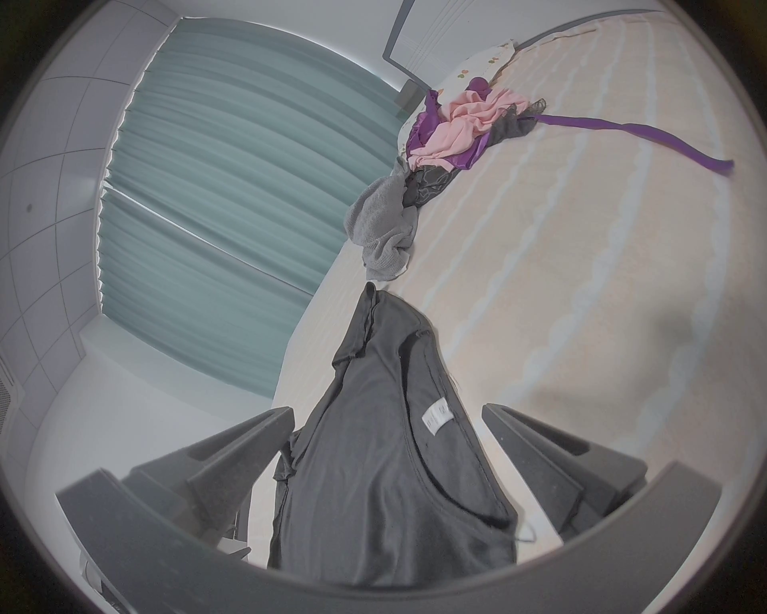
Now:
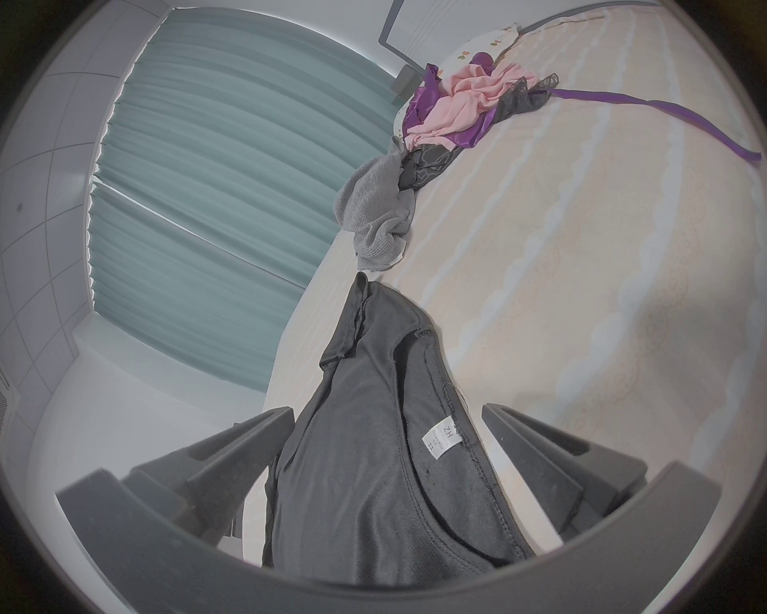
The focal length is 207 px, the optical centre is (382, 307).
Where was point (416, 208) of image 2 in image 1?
[418, 224]
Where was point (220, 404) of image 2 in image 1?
[225, 408]
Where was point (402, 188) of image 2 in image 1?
[405, 206]
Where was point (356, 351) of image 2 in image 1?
[366, 351]
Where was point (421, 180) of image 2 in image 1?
[423, 198]
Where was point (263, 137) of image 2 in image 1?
[272, 148]
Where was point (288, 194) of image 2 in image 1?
[296, 204]
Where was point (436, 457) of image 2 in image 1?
[433, 432]
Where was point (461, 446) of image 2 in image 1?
[452, 421]
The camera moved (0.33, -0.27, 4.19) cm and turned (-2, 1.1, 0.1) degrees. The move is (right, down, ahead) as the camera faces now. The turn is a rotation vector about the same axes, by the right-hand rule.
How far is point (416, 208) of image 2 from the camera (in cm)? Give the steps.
Same point in image 1: (418, 224)
Lens distortion: small
With the camera's turn undone = (418, 224) rotated by (2, -1.1, -0.1) degrees = (414, 216)
Parallax in y = 216 - 208 = 8 px, too small to triangulate
Depth ≈ 34.7 cm
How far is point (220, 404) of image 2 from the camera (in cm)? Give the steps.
Same point in image 1: (225, 408)
Lens distortion: too large to triangulate
Depth ≈ 184.2 cm
